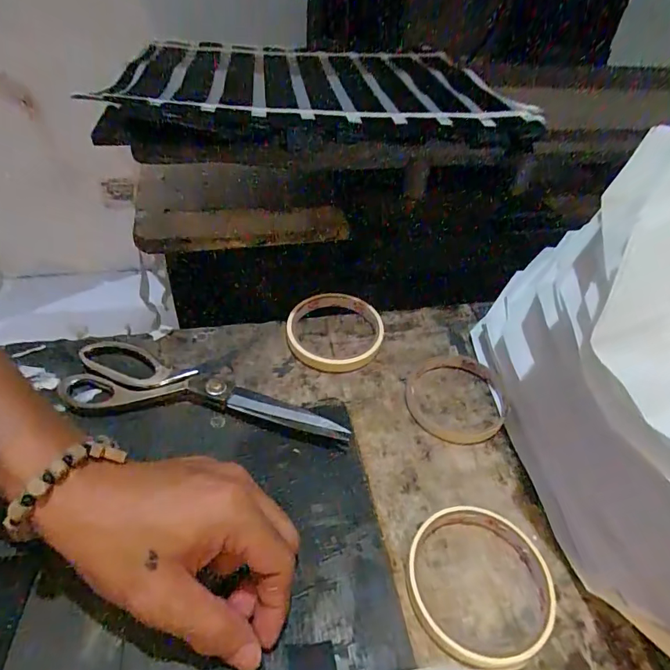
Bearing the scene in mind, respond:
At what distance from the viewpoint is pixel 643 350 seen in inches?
9.17

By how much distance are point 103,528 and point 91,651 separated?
84 mm

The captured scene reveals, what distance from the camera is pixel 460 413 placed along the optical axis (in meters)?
0.368

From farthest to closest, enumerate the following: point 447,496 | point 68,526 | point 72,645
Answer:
point 447,496 > point 72,645 > point 68,526

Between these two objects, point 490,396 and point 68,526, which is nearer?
point 68,526

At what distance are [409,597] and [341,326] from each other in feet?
0.769

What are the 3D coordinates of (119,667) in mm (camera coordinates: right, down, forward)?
(-112, 173, 229)

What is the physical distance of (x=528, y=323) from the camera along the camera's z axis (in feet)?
1.266

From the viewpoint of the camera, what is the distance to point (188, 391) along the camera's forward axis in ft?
1.147

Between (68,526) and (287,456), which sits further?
(287,456)

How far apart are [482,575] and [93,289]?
1.166 m

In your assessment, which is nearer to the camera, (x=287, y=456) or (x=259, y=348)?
(x=287, y=456)

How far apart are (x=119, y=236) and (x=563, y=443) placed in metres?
1.047

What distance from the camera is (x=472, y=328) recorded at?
0.431m

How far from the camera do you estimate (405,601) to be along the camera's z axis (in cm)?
26.5

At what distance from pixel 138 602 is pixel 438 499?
0.199 m

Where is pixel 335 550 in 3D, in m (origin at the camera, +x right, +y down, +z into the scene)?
(0.001, 0.138, 0.283)

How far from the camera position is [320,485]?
315 millimetres

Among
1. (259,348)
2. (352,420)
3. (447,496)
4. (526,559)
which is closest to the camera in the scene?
(526,559)

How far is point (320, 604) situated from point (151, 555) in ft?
0.356

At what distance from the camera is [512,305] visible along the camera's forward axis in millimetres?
408

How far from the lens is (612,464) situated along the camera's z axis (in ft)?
0.952

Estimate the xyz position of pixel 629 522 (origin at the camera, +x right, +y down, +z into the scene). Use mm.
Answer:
(182, 116, 273)
